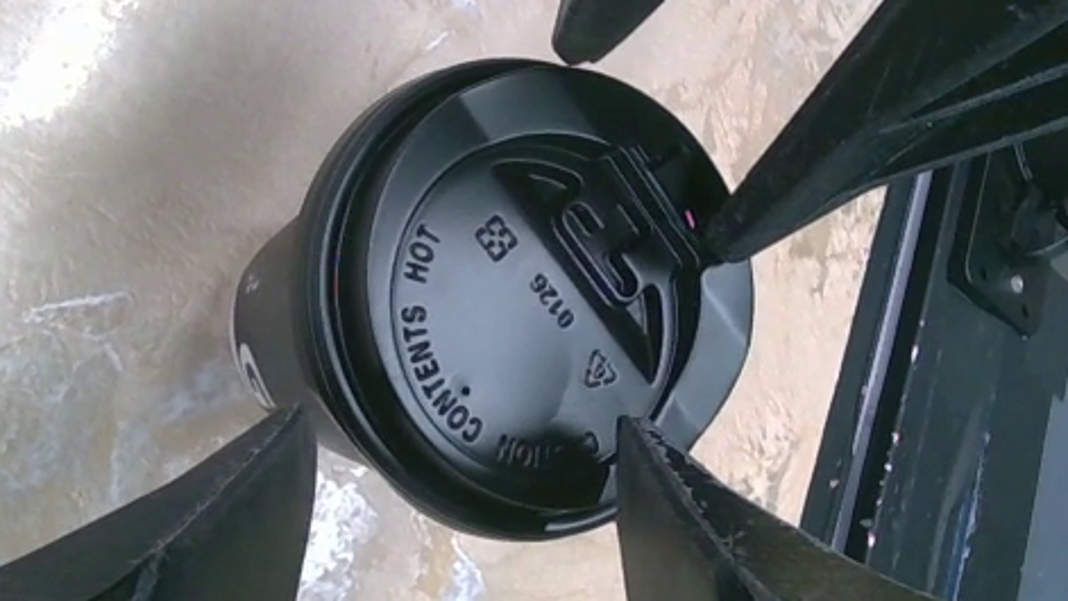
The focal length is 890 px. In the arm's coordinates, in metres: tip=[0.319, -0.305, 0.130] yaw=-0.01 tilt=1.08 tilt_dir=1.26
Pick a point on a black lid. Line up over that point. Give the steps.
Black lid: pixel (529, 291)
Spot straight below the gripper: (462, 432)
Error right in the picture ≈ 0.011 m
Error up in the picture ≈ 0.024 m
Picture right, in the arm's axes = (cos(yaw), sin(yaw)) = (cos(-0.01), sin(-0.01)) = (1.000, -0.010)
Picture up, in the arm's axes = (-sin(yaw), cos(yaw)) = (0.010, 1.000)
Move = error right × picture right + error up × picture up = 0.011 × (1.000, -0.010) + 0.024 × (0.010, 1.000) = (0.011, 0.024) m
New position = tip + move = (0.319, -0.305) + (0.011, 0.024) = (0.330, -0.281) m
Length of the move = √(0.011² + 0.024²) = 0.026 m
Already lined up (within 0.02 m)? 0.026 ≥ 0.02, so no
